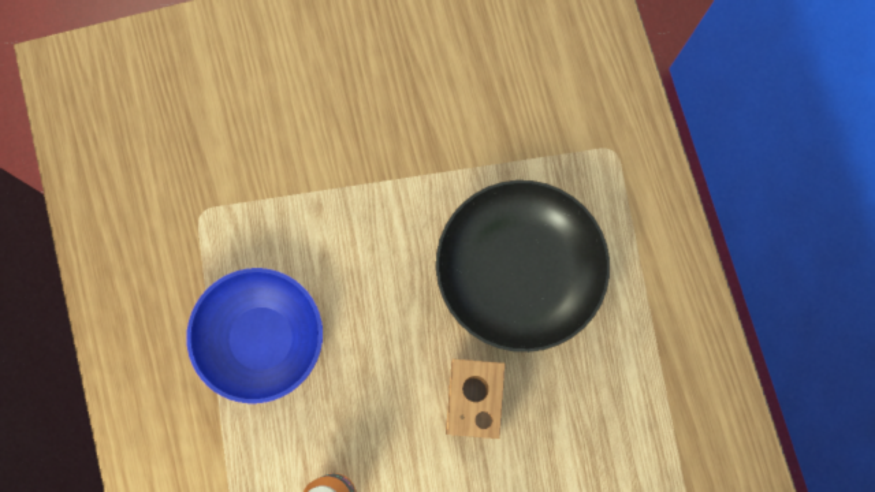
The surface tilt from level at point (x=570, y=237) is 35 deg.
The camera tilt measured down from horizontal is 79 deg.
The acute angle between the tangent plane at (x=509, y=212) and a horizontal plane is 33 deg.
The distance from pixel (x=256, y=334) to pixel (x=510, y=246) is 254 mm.
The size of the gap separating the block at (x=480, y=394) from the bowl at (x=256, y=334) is 119 mm.
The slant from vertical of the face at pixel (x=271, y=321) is 90 deg.
